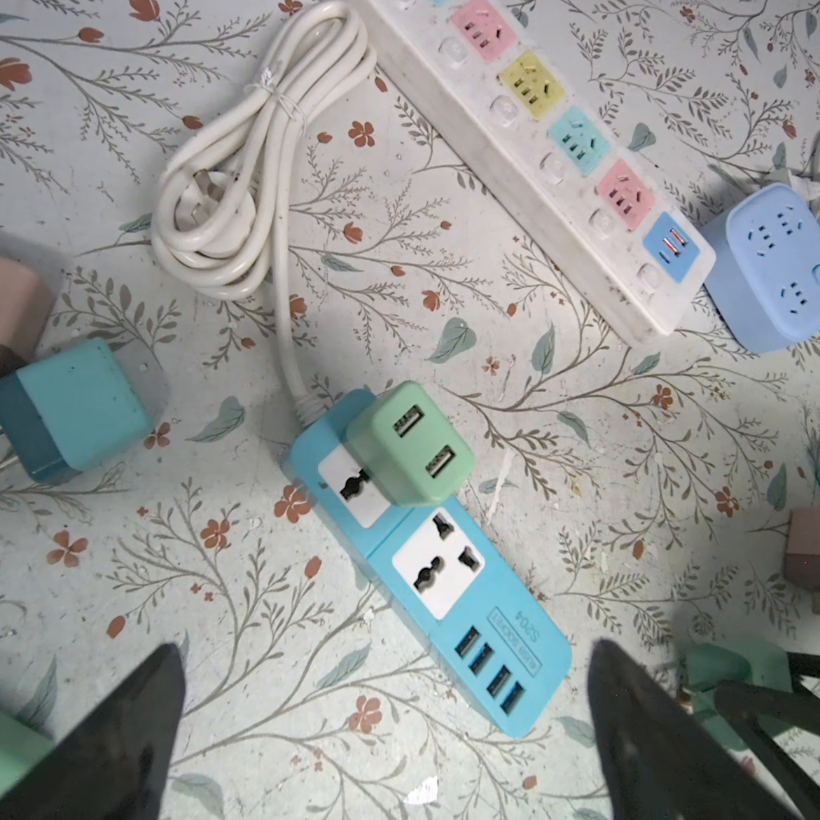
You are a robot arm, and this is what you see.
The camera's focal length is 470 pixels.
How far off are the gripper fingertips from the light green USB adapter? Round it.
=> 3 inches
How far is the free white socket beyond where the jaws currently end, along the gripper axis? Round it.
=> 4 inches
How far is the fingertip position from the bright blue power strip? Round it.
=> 6 inches
